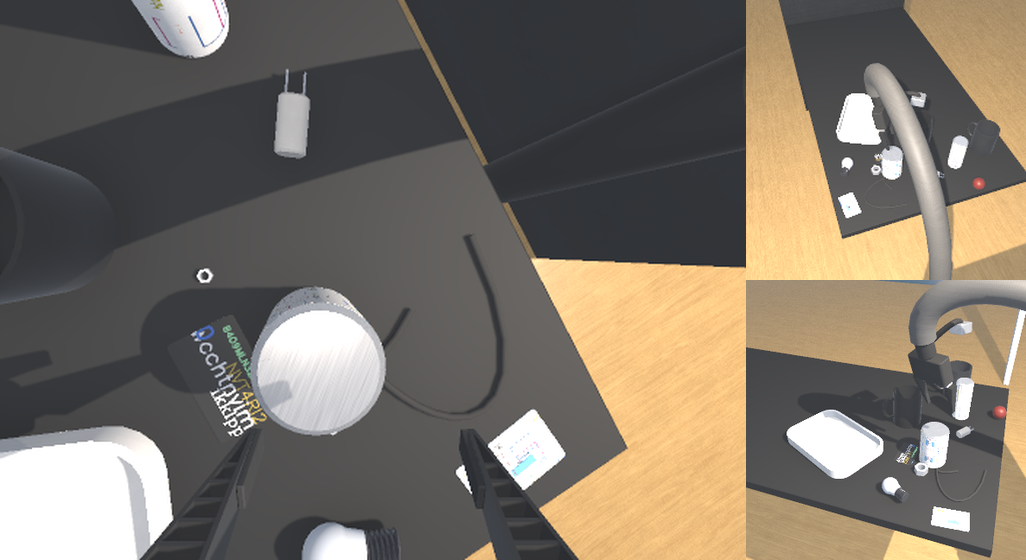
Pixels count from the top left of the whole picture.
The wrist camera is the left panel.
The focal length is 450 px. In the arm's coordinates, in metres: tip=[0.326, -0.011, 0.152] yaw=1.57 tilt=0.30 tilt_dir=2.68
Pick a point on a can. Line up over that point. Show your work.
Can: pixel (316, 363)
Spot straight below the gripper: (343, 379)
Gap right in the picture ≈ -0.015 m
Gap up in the picture ≈ 0.009 m
Picture right, in the arm's axes = (cos(yaw), sin(yaw)) = (cos(1.57), sin(1.57)) = (0.001, 1.000)
Picture up, in the arm's axes = (-sin(yaw), cos(yaw)) = (-1.000, 0.001)
Move = gap right × picture right + gap up × picture up = -0.015 × (0.001, 1.000) + 0.009 × (-1.000, 0.001) = (-0.009, -0.015) m
New position = tip + move = (0.326, -0.011) + (-0.009, -0.015) = (0.317, -0.026) m
Distance to move = √((-0.009)² + (-0.015)²) = 0.017 m
Lined up already (within 0.02 m)? 0.017 < 0.02, so yes
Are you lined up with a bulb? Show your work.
Bulb: pixel (352, 544)
Spot straight below the gripper: (343, 379)
Gap right in the picture ≈ 0.014 m
Gap up in the picture ≈ -0.149 m
Picture right, in the arm's axes = (cos(yaw), sin(yaw)) = (cos(1.57), sin(1.57)) = (0.001, 1.000)
Picture up, in the arm's axes = (-sin(yaw), cos(yaw)) = (-1.000, 0.001)
Move = gap right × picture right + gap up × picture up = 0.014 × (0.001, 1.000) + (-0.149) × (-1.000, 0.001) = (0.149, 0.014) m
New position = tip + move = (0.326, -0.011) + (0.149, 0.014) = (0.475, 0.003) m
Distance to move = √(0.149² + 0.014²) = 0.150 m
Lined up (within 0.02 m)? 0.150 ≥ 0.02, so no
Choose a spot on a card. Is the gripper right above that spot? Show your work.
Card: pixel (220, 376)
Spot straight below the gripper: (343, 379)
Gap right in the picture ≈ -0.084 m
Gap up in the picture ≈ -0.027 m
Picture right, in the arm's axes = (cos(yaw), sin(yaw)) = (cos(1.57), sin(1.57)) = (0.001, 1.000)
Picture up, in the arm's axes = (-sin(yaw), cos(yaw)) = (-1.000, 0.001)
Move = gap right × picture right + gap up × picture up = -0.084 × (0.001, 1.000) + (-0.027) × (-1.000, 0.001) = (0.027, -0.084) m
New position = tip + move = (0.326, -0.011) + (0.027, -0.084) = (0.353, -0.095) m
Distance to move = √(0.027² + (-0.084)²) = 0.088 m
Lined up (within 0.02 m)? 0.088 ≥ 0.02, so no
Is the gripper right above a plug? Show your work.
Plug: pixel (292, 123)
Spot straight below the gripper: (343, 379)
Gap right in the picture ≈ -0.030 m
Gap up in the picture ≈ 0.159 m
Picture right, in the arm's axes = (cos(yaw), sin(yaw)) = (cos(1.57), sin(1.57)) = (0.001, 1.000)
Picture up, in the arm's axes = (-sin(yaw), cos(yaw)) = (-1.000, 0.001)
Move = gap right × picture right + gap up × picture up = -0.030 × (0.001, 1.000) + 0.159 × (-1.000, 0.001) = (-0.159, -0.030) m
New position = tip + move = (0.326, -0.011) + (-0.159, -0.030) = (0.167, -0.041) m
Distance to move = √((-0.159)² + (-0.030)²) = 0.162 m
Lined up (within 0.02 m)? 0.162 ≥ 0.02, so no
